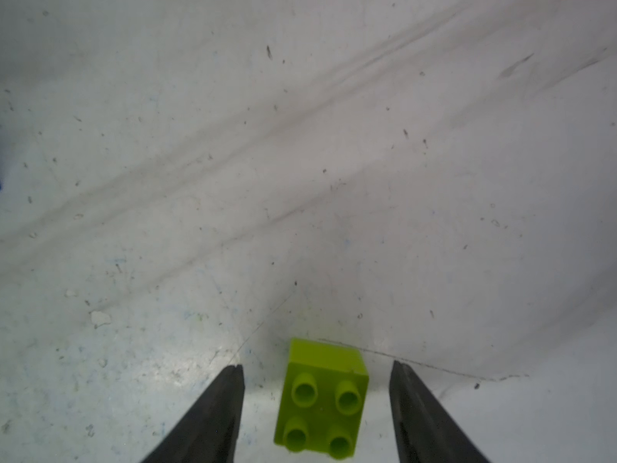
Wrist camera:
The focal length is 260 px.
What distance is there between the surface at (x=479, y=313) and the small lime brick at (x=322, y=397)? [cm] Approximately 7.8 cm
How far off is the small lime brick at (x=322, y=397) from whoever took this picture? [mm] Approximately 98 mm
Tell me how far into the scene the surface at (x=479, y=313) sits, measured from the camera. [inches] Approximately 4.5 in
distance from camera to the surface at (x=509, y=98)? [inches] Approximately 4.4 in
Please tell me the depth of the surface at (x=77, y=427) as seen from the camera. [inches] Approximately 4.6 in
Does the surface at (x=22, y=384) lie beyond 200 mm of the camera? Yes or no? No
